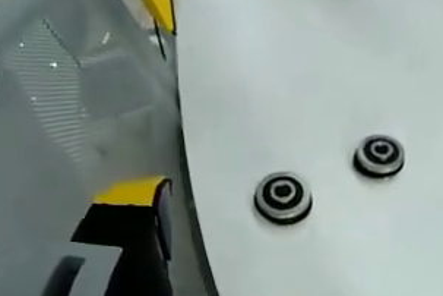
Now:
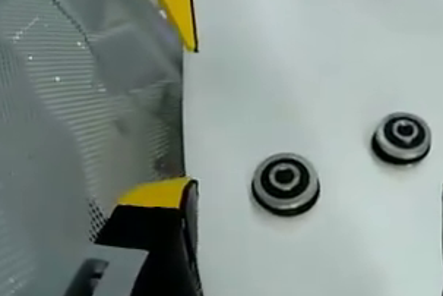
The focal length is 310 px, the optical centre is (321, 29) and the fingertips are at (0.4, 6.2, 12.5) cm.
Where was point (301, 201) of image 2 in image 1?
[297, 211]
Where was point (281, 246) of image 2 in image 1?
[282, 253]
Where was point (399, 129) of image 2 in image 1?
[377, 149]
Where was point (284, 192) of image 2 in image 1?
[282, 204]
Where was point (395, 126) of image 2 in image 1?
[373, 146]
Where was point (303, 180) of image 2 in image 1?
[298, 194]
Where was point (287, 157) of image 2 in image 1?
[284, 175]
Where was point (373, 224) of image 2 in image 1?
[358, 230]
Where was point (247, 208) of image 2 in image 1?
[251, 218]
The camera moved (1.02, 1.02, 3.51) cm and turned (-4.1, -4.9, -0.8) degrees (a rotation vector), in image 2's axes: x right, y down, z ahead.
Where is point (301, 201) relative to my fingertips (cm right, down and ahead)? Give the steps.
Match in image 1: (297, 211)
Lens distortion: too large to triangulate
Estimated depth ≈ 16.7 cm
Right of the camera ≈ -1.2 cm
Down from the camera ≈ 10.4 cm
Offset = (right, down, depth) − fingertips = (-1.2, 10.4, 16.7) − (0.4, 6.2, 12.5) = (-1.6, 4.2, 4.2) cm
If I closed now, would that point be between the fingertips? no
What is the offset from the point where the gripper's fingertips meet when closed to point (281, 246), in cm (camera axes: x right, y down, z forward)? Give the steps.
Match in image 1: (282, 253)
Lens distortion: too large to triangulate
Estimated depth ≈ 15.4 cm
Right of the camera ≈ -2.5 cm
Down from the camera ≈ 13.3 cm
Offset = (right, down, depth) − fingertips = (-2.5, 13.3, 15.4) − (0.4, 6.2, 12.5) = (-2.9, 7.1, 2.9) cm
If I closed now, would that point be between the fingertips? no
